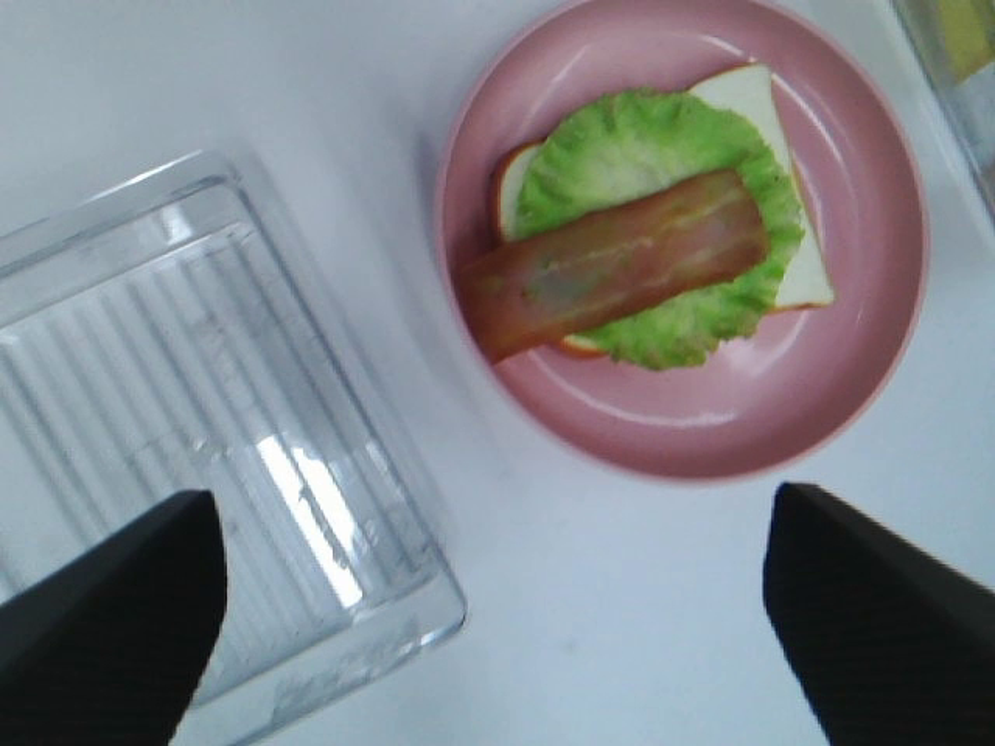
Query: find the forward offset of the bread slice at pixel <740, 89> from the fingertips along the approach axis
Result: Something like 23.3 cm.
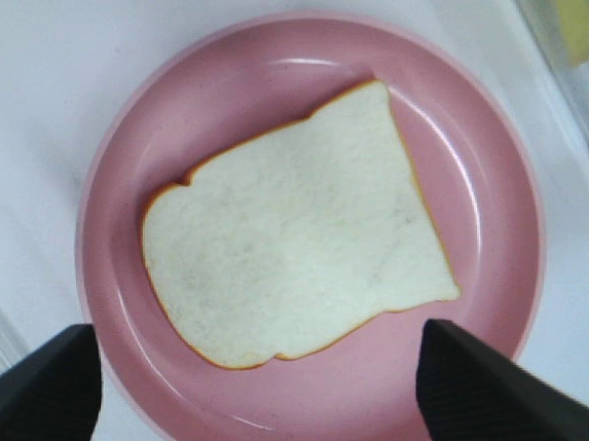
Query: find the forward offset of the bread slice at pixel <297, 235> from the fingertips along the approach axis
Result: Something like 10.4 cm.
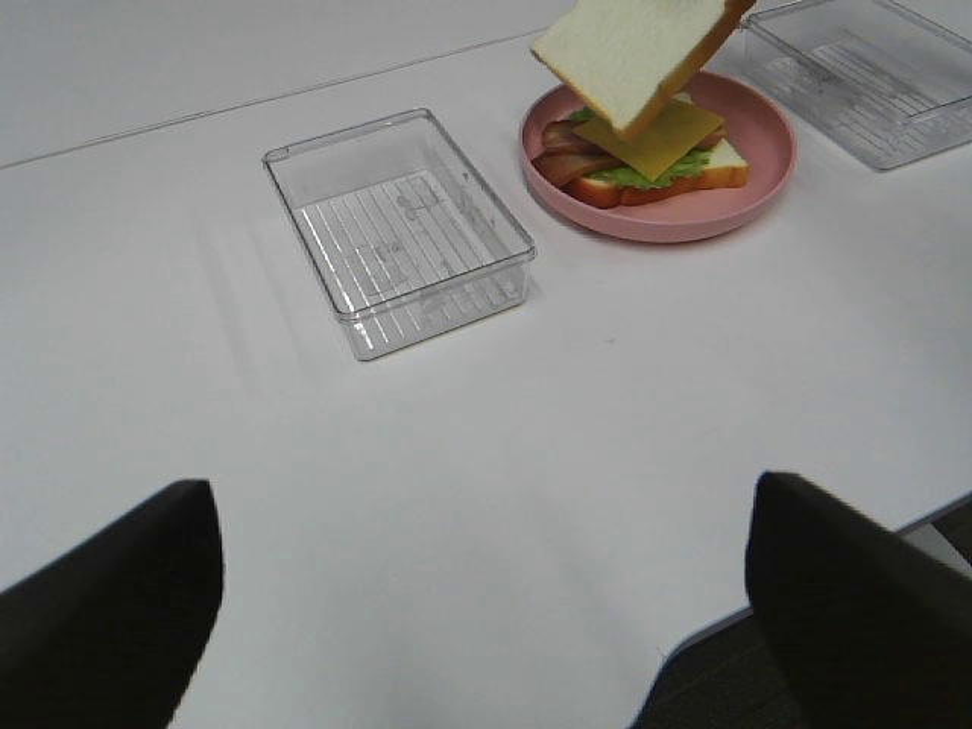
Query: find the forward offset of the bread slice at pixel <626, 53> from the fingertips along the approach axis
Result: Something like 43.2 cm.
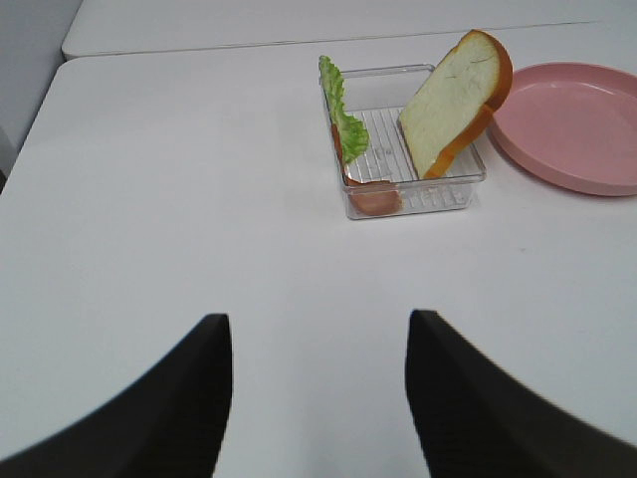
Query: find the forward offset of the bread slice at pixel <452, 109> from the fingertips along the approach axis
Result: Something like 38.3 cm.
